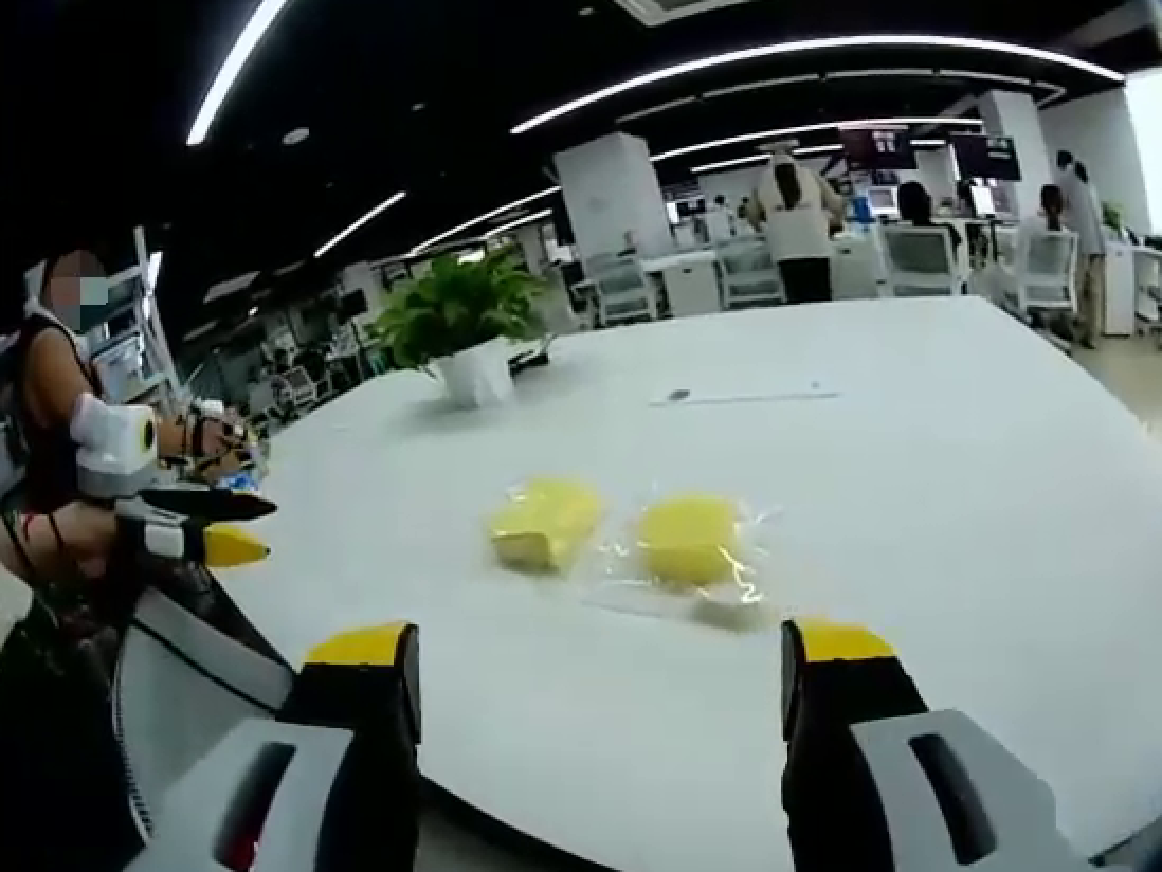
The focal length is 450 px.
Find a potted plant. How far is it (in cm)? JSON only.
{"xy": [443, 324], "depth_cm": 83.2}
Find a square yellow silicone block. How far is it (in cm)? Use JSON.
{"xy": [538, 534], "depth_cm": 37.7}
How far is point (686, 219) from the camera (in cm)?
560.7
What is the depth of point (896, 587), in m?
0.250
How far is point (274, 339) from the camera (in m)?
4.716
